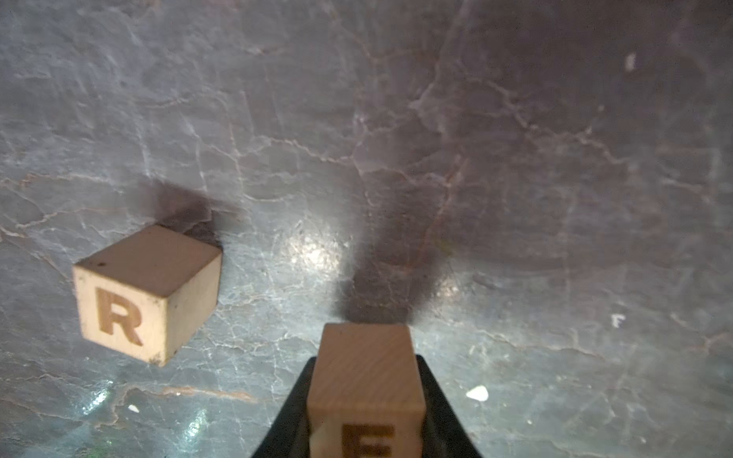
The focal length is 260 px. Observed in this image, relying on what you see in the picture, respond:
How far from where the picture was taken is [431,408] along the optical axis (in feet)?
0.23

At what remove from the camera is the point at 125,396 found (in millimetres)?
151

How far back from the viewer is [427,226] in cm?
9.2

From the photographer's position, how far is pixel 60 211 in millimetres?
107

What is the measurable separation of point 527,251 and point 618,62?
0.176 ft

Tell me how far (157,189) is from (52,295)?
0.09m

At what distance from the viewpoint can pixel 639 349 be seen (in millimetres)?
102

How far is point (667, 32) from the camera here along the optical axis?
66 millimetres

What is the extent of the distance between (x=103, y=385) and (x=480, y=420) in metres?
0.20

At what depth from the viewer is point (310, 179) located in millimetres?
90

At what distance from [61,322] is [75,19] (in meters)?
0.14

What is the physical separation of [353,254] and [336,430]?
5.0 cm

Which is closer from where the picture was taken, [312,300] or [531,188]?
[531,188]

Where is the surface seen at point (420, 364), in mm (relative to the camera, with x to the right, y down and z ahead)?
(18, 42, 89)

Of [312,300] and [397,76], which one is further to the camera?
[312,300]

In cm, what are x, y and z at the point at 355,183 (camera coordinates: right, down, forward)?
(-0.4, -1.5, 8.9)

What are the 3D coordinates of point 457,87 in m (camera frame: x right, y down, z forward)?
(0.026, -0.038, 0.075)

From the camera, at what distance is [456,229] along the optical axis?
91mm

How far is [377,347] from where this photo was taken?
86 mm

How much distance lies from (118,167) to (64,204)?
0.04m

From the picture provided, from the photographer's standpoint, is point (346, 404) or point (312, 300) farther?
point (312, 300)
